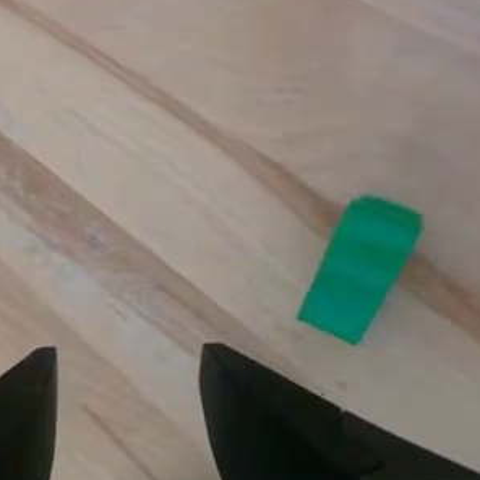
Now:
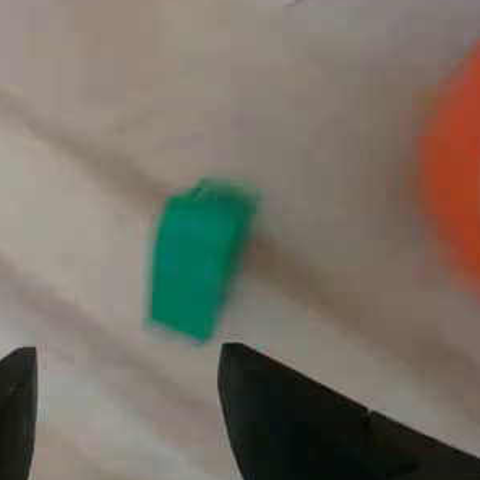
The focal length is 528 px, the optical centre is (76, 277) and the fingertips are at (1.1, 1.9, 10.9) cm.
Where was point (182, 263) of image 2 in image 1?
[352, 266]
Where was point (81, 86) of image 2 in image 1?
[256, 98]
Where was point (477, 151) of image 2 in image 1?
out of view
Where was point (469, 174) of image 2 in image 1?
out of view
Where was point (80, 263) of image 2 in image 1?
[226, 261]
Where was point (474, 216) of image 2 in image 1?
out of view
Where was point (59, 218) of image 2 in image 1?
[212, 217]
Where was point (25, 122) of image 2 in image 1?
[192, 125]
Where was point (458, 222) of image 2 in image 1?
out of view
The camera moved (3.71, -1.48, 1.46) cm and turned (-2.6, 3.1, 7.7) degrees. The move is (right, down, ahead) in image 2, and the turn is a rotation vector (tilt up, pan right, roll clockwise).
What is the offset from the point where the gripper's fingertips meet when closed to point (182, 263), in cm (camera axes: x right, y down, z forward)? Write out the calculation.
In image 1: (352, 266)
Lens distortion: small
Without the rotation = (352, 266) rotated by (2.6, -3.1, -7.7) degrees = (312, 208)
Parallax in x = 312 - 182 = 130 px
Pixels from centre = 312 - 76 = 236 px
Depth = (focal length · move right - pixels from centre · move ahead) / parallax = (528 · 3.71 - 236 · 1.46) / 130 = (1958.88 - 344.56) / 130 = 1614.32 / 130 = 12.4 cm
Right of the camera = (x - centre x) · depth / focal length = (182 - 76) · 12.4 / 528 = 2.5 cm
Down from the camera = (y - centre y) · depth / focal length = (263 - 277) · 12.4 / 528 = -0.3 cm
From the fingertips = (right, down, depth) - fingertips = (2.5, -0.3, 12.4) - (1.1, 1.9, 10.9) = (1.4, -2.2, 1.5) cm
Between the fingers? no
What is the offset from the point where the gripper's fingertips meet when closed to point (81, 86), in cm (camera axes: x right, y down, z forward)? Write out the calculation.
In image 1: (256, 98)
Lens distortion: small
Without the rotation = (256, 98) rotated by (2.6, -3.1, -7.7) degrees = (201, 53)
Parallax in x = 201 - 81 = 120 px
Pixels from centre = 201 - 76 = 125 px
Depth = (focal length · move right - pixels from centre · move ahead) / parallax = (528 · 3.71 - 125 · 1.46) / 120 = (1958.88 - 182.5) / 120 = 1776.38 / 120 = 14.8 cm
Right of the camera = (x - centre x) · depth / focal length = (81 - 76) · 14.8 / 528 = 0.1 cm
Down from the camera = (y - centre y) · depth / focal length = (86 - 277) · 14.8 / 528 = -5.4 cm
From the fingertips = (right, down, depth) - fingertips = (0.1, -5.4, 14.8) - (1.1, 1.9, 10.9) = (-1.0, -7.3, 3.9) cm
Between the fingers? no
